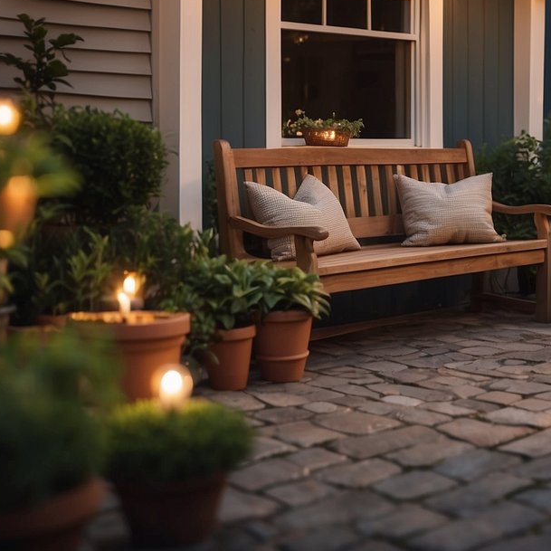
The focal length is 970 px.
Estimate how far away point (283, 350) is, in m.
4.39
